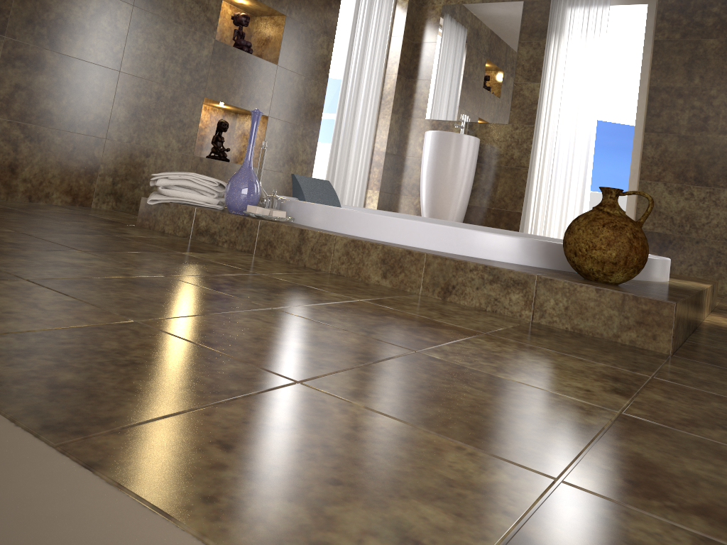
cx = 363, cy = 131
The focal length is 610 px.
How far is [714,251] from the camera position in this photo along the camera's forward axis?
4185 millimetres

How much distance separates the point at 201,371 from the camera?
778 millimetres

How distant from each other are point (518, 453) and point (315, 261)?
1.40 meters

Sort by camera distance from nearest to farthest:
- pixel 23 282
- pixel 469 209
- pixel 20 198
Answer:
pixel 23 282 → pixel 20 198 → pixel 469 209

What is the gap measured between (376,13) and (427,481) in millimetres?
4752

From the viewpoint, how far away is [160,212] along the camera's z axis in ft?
8.12

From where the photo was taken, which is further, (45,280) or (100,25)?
(100,25)

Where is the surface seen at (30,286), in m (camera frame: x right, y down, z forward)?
(-0.60, 0.28, 1.11)

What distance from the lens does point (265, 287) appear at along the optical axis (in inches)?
59.4

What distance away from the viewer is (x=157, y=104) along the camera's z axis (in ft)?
11.2

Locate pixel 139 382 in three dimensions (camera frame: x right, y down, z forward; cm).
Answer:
(-26, 29, 70)

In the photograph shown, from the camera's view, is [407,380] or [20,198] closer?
[407,380]

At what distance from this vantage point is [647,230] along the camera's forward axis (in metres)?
4.43

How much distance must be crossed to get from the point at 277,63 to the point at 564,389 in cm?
347

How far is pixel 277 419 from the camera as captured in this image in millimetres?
655

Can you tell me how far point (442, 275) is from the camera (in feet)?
5.86

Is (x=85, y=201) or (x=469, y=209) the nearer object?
(x=85, y=201)

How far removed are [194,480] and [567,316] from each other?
1288 mm

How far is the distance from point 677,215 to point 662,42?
128cm

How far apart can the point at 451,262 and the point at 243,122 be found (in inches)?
109

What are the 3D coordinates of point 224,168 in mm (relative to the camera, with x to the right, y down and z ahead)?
(-872, 233, 3855)

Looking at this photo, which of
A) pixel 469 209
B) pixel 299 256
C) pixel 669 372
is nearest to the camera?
pixel 669 372

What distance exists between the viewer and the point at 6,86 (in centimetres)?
272
